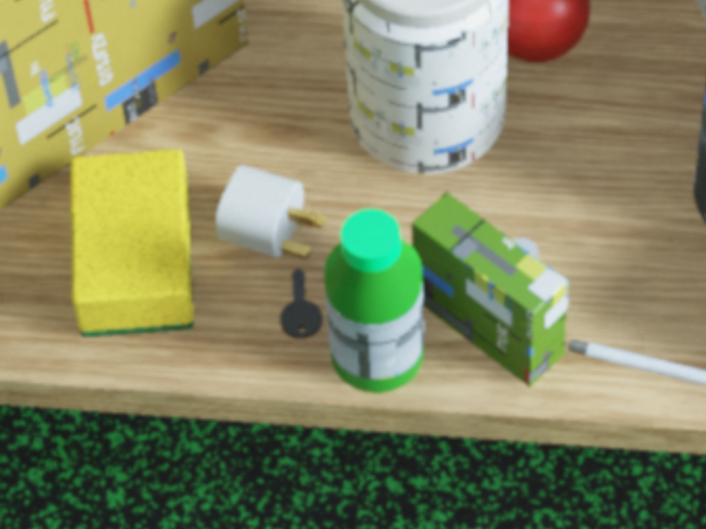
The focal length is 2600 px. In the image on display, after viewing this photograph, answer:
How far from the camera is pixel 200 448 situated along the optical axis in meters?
2.400

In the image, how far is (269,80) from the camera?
151.5 centimetres

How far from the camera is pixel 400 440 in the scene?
7.866 feet

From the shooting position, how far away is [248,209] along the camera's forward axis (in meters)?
1.423

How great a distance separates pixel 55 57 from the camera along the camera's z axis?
1.409 meters

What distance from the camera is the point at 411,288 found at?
1.333m

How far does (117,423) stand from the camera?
2418mm
